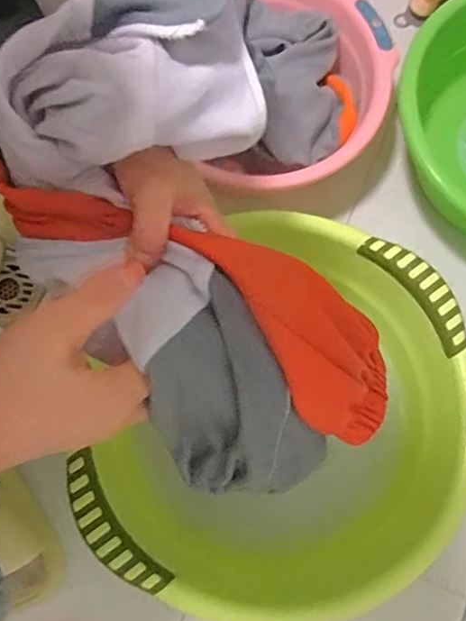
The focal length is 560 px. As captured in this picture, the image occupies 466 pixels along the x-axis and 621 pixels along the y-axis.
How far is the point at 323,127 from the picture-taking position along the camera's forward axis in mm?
758

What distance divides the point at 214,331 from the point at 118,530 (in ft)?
1.012

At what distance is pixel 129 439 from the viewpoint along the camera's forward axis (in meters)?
0.655

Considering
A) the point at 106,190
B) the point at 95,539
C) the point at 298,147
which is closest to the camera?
the point at 106,190

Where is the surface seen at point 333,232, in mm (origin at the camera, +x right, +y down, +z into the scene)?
(110, -86, 610)

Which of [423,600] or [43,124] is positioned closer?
[43,124]

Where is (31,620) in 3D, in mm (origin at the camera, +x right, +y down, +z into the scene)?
(-250, 385, 692)

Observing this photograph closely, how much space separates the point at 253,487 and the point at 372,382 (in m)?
0.125

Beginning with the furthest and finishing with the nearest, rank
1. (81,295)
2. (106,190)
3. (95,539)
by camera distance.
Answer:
(95,539) → (106,190) → (81,295)

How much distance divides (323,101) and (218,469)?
1.845ft

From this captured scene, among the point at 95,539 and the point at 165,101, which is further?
the point at 95,539

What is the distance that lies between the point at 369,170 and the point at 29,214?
0.576 m

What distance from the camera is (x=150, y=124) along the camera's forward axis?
291 mm

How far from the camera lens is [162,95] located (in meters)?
0.288

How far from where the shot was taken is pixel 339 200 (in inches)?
31.49

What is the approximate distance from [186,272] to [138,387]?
71 mm

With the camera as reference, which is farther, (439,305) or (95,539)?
(439,305)

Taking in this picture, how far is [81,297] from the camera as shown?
0.269 metres

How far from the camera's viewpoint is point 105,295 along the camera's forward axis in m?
0.271

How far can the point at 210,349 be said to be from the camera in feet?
1.014

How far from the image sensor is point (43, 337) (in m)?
0.262

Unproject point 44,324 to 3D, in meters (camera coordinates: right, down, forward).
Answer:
(-0.089, 0.006, 0.264)

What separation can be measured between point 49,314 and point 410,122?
1.880 feet
